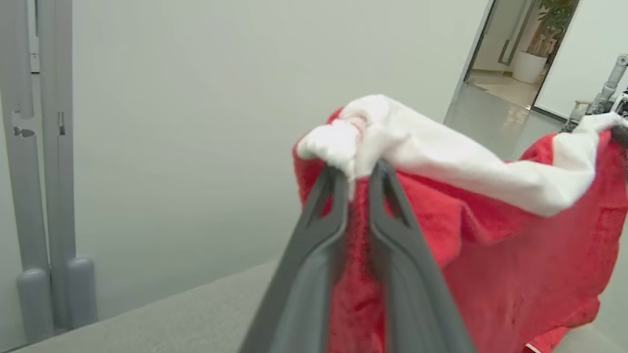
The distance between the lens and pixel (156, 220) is 0.729 m.
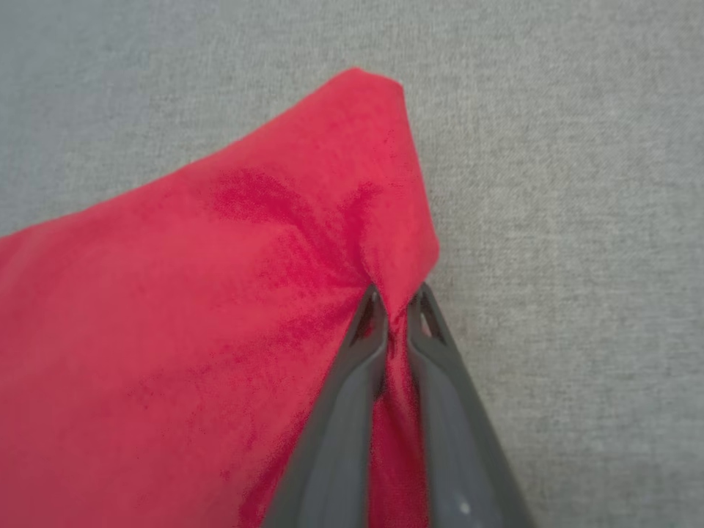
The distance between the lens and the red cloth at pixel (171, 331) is 0.129 m.
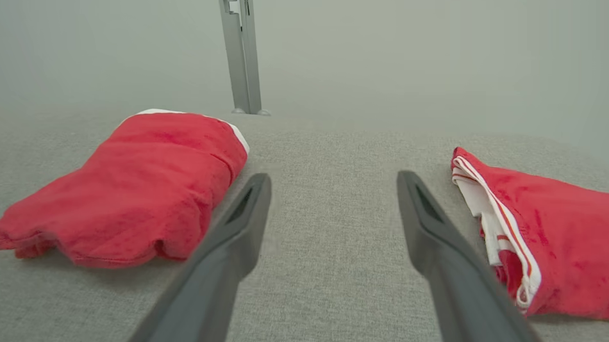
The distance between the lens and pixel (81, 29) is 0.779 m.
